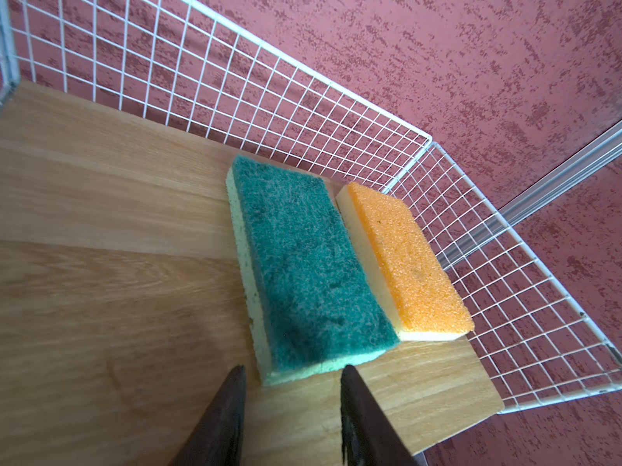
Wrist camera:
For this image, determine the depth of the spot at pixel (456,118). 39.4 cm
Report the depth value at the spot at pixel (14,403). 6.6 cm
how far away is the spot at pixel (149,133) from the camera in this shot 15.5 cm
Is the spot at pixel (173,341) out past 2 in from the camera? yes
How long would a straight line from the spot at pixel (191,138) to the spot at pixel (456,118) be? 37.8 cm
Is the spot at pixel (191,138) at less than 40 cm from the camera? yes
